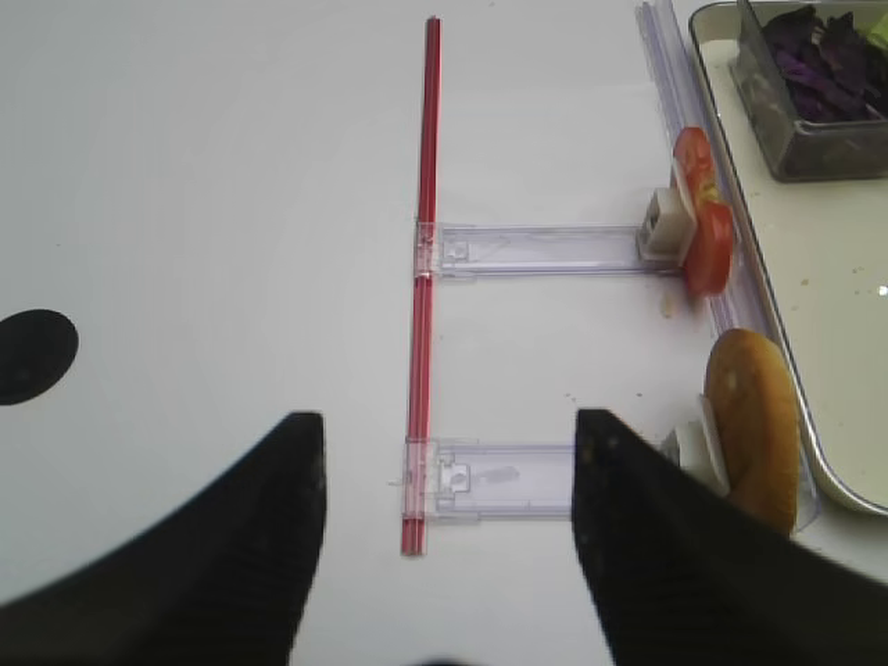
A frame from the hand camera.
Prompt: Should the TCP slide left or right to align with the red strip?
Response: Left.

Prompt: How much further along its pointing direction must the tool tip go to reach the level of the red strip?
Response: Roughly 9.3 inches.

